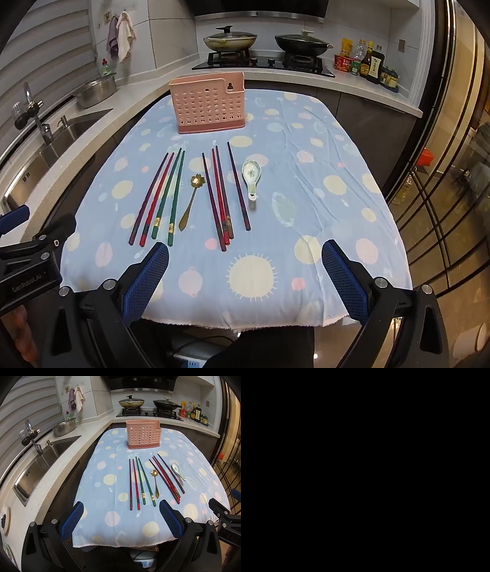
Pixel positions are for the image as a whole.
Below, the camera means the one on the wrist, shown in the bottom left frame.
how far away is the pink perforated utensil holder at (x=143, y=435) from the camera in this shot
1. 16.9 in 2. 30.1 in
1

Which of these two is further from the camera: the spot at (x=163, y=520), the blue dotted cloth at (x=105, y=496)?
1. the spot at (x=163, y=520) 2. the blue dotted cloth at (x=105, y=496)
2

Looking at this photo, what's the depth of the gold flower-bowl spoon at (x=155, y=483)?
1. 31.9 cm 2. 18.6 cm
1

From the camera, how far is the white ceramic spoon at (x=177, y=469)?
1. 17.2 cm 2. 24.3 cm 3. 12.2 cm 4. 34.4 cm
4

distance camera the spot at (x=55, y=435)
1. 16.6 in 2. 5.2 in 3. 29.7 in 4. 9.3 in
3

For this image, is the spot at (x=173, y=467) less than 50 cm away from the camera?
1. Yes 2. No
1

